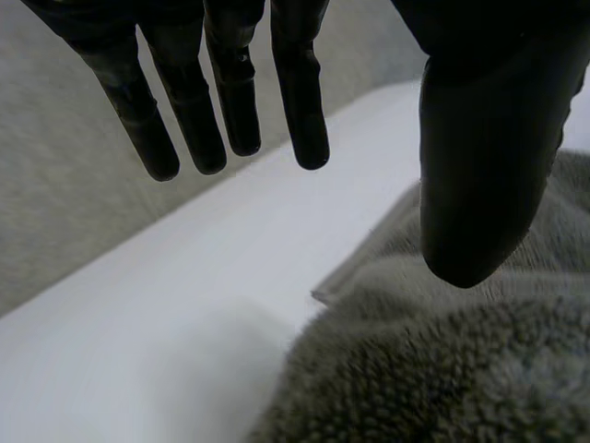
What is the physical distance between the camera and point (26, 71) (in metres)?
0.496

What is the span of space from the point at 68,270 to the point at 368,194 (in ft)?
1.541

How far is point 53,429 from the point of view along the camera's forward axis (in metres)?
0.281

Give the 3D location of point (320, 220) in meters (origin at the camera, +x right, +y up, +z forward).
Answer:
(0.029, 0.005, 0.432)

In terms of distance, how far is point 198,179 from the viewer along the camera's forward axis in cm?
67.6

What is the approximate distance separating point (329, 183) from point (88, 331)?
1.149 ft

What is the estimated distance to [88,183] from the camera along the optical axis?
56.3 centimetres

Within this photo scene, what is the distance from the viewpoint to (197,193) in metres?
0.675

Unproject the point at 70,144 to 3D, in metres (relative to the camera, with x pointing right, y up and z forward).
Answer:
(-0.339, 0.121, 0.540)

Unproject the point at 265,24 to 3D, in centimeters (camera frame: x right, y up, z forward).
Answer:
(-6.0, 39.9, 71.7)

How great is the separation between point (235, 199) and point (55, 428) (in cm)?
37.9

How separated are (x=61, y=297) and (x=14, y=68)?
31.9 centimetres

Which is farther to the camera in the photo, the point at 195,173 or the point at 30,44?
the point at 195,173

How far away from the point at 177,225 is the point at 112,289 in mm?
148

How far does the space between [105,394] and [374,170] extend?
0.403 meters

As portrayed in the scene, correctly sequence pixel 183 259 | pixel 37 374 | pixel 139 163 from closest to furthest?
pixel 37 374 < pixel 183 259 < pixel 139 163

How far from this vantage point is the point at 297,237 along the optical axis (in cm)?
41.5

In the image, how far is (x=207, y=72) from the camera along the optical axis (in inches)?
25.84

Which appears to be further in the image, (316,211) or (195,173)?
(195,173)

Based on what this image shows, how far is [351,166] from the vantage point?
0.547m

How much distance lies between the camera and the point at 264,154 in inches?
29.82

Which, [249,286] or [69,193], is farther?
[69,193]

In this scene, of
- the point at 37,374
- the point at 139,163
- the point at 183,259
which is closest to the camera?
the point at 37,374
